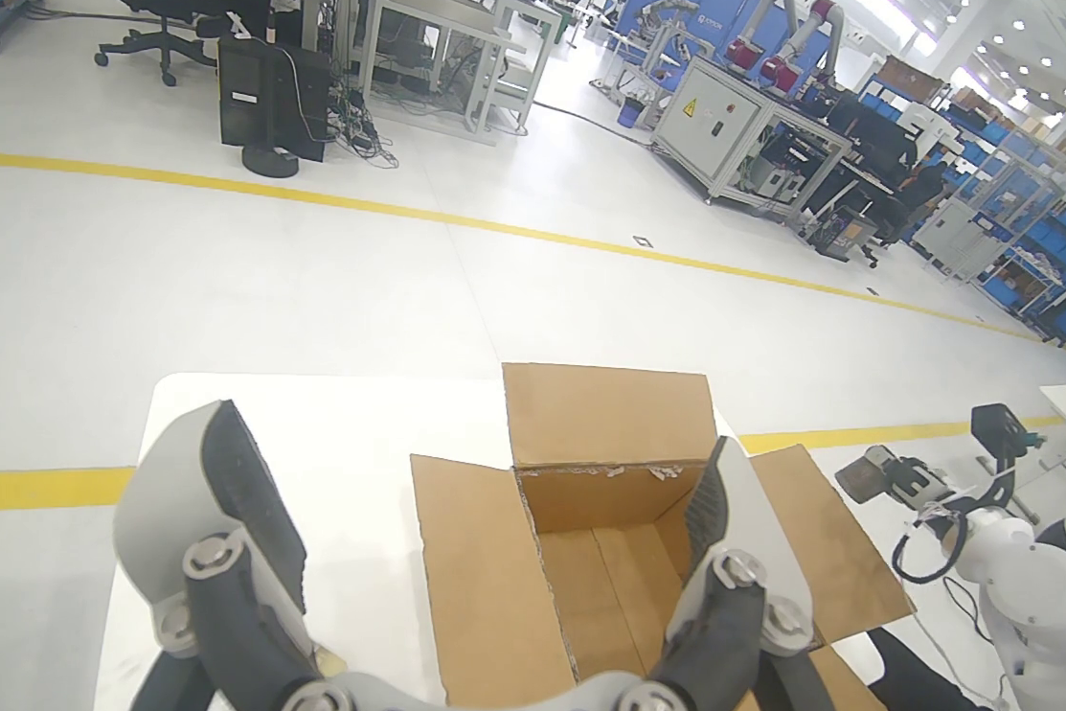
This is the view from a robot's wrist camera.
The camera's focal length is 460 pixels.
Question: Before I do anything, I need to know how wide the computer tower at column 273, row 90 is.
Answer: About 474 mm.

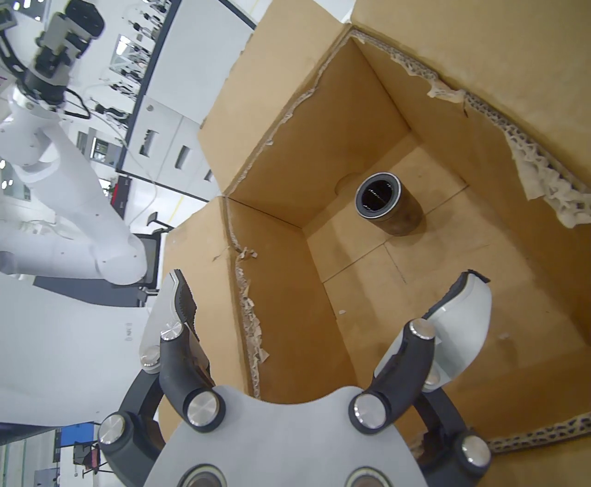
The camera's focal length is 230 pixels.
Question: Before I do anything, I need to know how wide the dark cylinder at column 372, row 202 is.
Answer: About 49 mm.

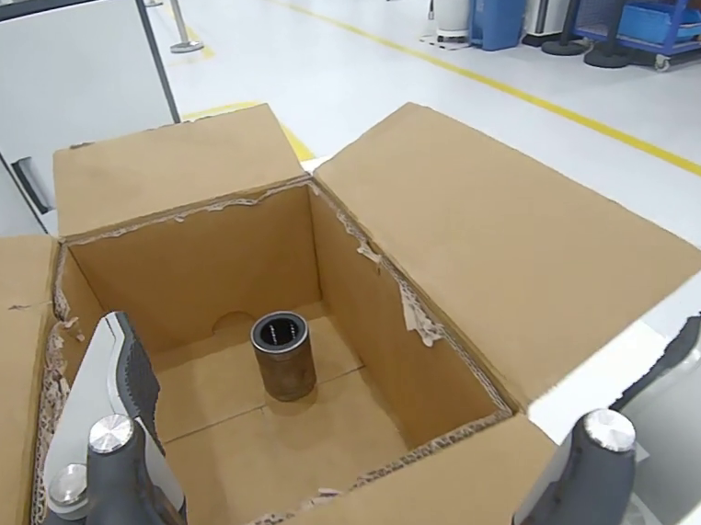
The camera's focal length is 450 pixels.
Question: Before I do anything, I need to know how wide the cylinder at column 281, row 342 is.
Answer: About 47 mm.

